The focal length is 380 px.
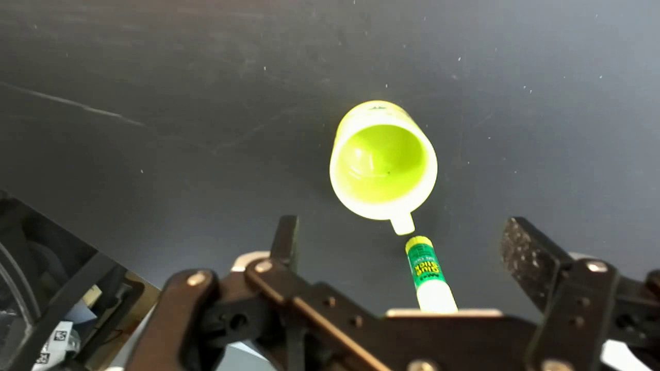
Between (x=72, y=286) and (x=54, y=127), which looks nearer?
(x=54, y=127)

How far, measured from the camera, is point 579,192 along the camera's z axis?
40.2 cm

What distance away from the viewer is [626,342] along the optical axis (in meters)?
0.114

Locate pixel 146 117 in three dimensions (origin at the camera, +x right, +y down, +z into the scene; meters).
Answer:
(-0.191, -0.072, 0.391)

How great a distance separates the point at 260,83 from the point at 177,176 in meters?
0.140

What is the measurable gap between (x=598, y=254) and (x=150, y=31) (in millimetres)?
530

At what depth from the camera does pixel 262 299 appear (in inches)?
4.23

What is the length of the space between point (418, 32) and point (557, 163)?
0.197 metres

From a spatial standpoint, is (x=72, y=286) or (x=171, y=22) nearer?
(x=171, y=22)

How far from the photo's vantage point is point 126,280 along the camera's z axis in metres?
0.911

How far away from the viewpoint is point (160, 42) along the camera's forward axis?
1.192ft

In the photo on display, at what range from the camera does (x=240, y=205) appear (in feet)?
1.393

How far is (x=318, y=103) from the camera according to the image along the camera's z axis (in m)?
0.379

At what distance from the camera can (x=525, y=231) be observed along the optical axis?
144 mm

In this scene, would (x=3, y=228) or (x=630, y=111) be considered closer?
(x=630, y=111)

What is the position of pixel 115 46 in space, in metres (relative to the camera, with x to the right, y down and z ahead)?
(-0.209, -0.136, 0.367)

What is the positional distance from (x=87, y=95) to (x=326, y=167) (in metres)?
0.254

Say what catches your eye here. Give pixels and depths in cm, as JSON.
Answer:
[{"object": "palm", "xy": [454, 335], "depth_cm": 8.9}, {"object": "green-and-yellow glue stick", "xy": [427, 265], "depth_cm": 37.3}]
